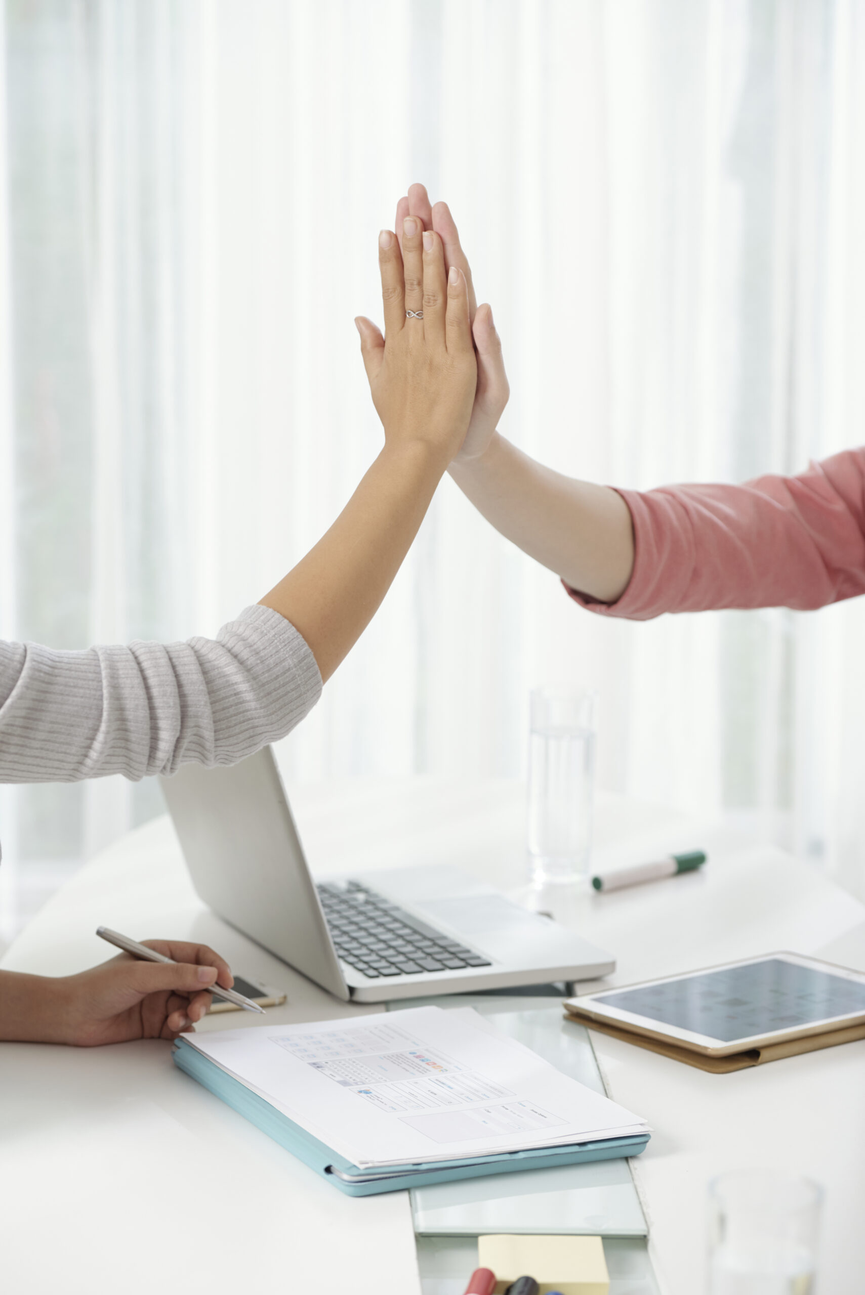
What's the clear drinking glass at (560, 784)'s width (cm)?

Around 5.3 centimeters.

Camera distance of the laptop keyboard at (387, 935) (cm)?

Around 137.2 centimeters.

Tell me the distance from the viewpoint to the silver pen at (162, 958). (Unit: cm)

Around 122.3 centimeters.

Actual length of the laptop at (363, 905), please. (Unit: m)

Around 0.321 meters.

